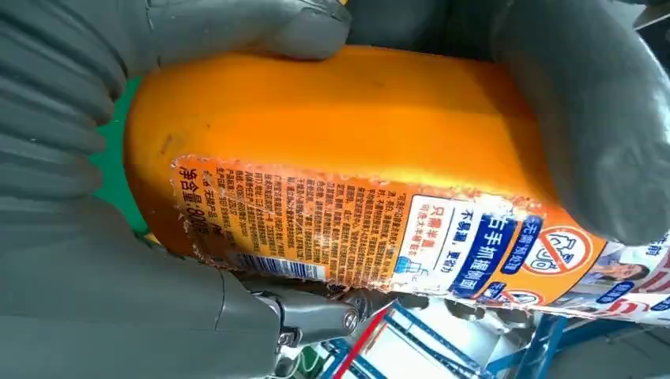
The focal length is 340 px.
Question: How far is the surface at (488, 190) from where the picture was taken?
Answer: about 0.089 m

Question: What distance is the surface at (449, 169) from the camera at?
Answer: about 0.090 m

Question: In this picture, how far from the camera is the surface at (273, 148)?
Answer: about 0.093 m

